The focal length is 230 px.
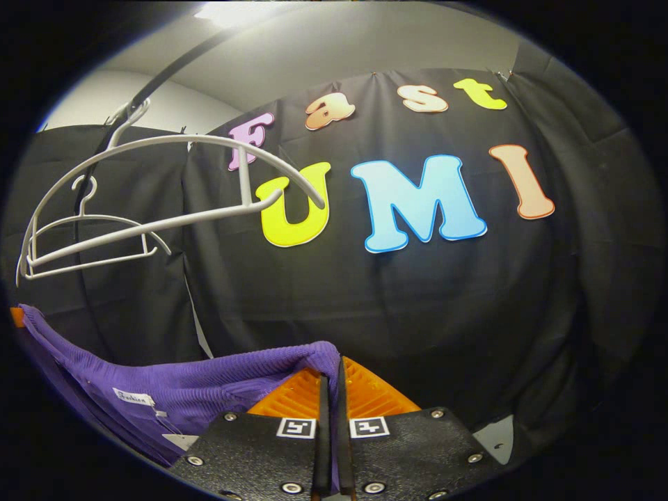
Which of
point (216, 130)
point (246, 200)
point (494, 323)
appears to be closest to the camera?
point (246, 200)

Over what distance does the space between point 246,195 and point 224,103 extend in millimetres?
2885

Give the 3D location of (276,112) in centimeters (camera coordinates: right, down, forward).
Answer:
(-27.2, -75.2, 85.1)

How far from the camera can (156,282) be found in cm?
73.8

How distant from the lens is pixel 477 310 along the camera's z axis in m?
0.47

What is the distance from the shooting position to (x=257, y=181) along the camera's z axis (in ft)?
2.65

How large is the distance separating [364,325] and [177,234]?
3.107 feet

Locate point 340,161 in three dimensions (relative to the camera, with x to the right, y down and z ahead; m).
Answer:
(0.022, -0.336, 0.685)

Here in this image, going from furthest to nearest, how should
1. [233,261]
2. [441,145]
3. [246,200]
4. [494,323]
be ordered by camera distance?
[233,261], [441,145], [494,323], [246,200]

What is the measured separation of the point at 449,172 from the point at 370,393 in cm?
64.6

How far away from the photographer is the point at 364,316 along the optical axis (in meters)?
0.57

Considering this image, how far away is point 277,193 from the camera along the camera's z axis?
155mm

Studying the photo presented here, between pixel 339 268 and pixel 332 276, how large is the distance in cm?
3.5

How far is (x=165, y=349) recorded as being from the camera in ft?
2.19

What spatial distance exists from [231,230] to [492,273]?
890 millimetres

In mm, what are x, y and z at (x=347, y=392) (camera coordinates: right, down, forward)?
(7, 82, 92)

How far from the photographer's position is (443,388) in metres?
0.48

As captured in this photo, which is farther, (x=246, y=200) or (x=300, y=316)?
(x=300, y=316)

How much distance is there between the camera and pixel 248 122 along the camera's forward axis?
2.969 feet

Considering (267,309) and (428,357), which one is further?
(267,309)

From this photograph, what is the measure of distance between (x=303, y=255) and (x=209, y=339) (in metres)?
0.64

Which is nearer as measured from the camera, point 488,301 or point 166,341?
point 488,301

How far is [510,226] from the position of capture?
45.8 centimetres
